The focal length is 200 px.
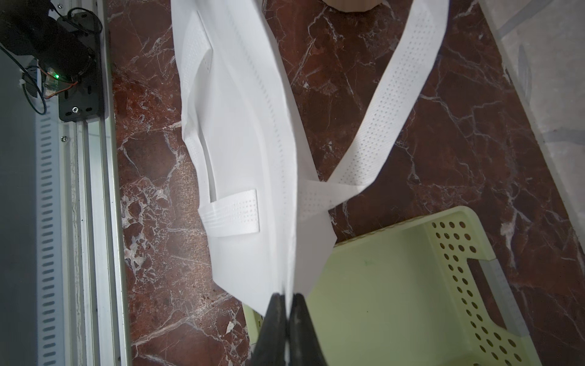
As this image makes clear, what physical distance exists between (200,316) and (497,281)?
1.276ft

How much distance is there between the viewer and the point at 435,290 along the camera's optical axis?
309 millimetres

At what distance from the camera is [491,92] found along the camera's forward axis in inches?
14.32

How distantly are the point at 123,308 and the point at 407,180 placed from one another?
48.5 cm

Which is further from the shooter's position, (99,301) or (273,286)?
(99,301)

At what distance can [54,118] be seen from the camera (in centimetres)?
36.0

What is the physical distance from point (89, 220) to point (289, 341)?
0.415 metres

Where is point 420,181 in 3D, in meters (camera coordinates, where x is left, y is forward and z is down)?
(-0.223, 0.340, -0.005)

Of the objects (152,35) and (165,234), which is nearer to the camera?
(165,234)

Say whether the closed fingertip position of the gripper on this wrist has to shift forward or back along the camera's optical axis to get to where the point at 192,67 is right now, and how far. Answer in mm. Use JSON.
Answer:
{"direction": "forward", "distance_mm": 72}

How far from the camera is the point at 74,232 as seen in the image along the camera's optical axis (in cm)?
33.0

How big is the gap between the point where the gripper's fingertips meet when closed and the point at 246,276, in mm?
42

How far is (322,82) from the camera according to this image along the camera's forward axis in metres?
0.370

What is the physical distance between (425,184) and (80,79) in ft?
2.030

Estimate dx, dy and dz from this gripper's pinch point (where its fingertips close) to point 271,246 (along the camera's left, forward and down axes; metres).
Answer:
(0.008, 0.009, -0.022)

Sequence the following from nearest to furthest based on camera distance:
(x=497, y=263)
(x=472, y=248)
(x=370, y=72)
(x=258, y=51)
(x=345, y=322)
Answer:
(x=258, y=51), (x=497, y=263), (x=472, y=248), (x=345, y=322), (x=370, y=72)

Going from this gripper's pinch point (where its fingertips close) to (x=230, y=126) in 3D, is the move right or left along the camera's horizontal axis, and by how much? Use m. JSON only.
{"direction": "left", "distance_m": 0.040}

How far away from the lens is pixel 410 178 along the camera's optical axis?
341 millimetres

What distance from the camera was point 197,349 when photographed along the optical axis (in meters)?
0.303

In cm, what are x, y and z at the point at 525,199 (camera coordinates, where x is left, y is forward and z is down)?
(-38.9, 33.3, 2.2)

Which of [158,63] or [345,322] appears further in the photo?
[158,63]

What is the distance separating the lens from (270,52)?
0.279 feet

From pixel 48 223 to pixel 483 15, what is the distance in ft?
2.767

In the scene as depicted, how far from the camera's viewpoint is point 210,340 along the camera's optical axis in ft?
1.001

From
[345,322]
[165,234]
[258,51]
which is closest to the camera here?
[258,51]

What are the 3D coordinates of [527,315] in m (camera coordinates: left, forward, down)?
(-0.361, 0.306, 0.182)

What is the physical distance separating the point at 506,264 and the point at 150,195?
1.888ft
